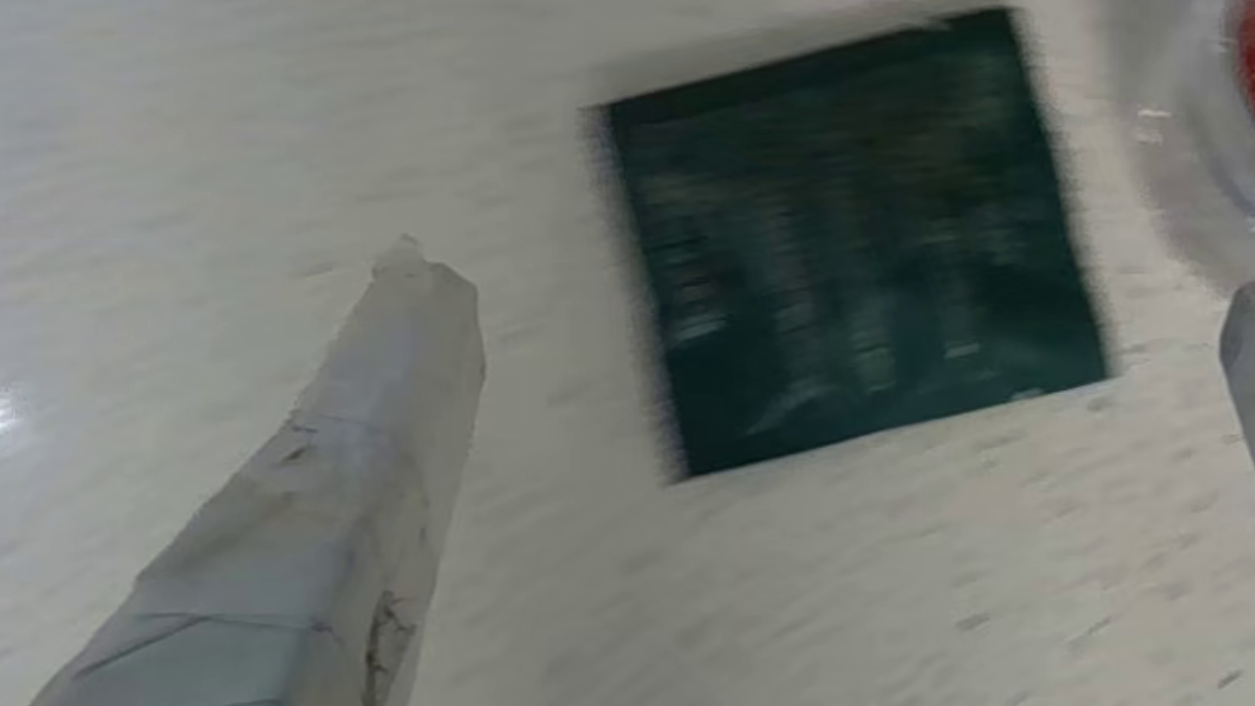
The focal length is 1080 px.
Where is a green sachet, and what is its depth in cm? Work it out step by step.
Pixel: (853, 235)
Opposite edges: (643, 288), (1064, 187)
Size in pixels = √((1064 − 643)² + (288 − 187)²) = 433 px
Physical size ≈ 8.2 cm
Depth = focal length × physical size ÷ size in pixels = 1080 × 8.2 ÷ 433 = 20.5 cm
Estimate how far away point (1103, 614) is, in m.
0.20
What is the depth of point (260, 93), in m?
0.22
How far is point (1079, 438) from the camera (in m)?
0.20
